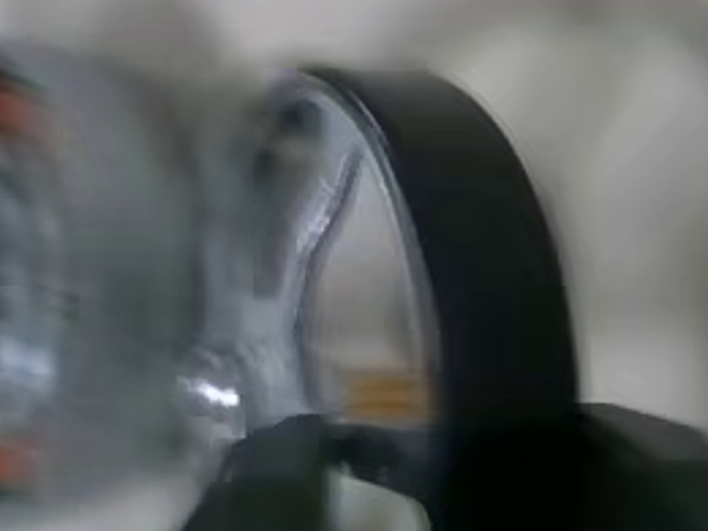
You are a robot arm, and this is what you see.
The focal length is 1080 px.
Which is nearer to the camera, would you say: pixel (287, 295) or pixel (281, 488)?
Pixel (281, 488)
Which is nearer to the camera, would you say: pixel (88, 488) or pixel (540, 306)?
Pixel (540, 306)
What's the spatial distance between pixel (300, 505) and pixel (543, 260)? [millimetres] Roughly is fine. Don't use digits.
Thirty-two millimetres
In three-dimensional space, how far apart are pixel (450, 349) and pixel (287, 295)? [millimetres] Roughly is fine. Don't use digits.
Fifty-four millimetres
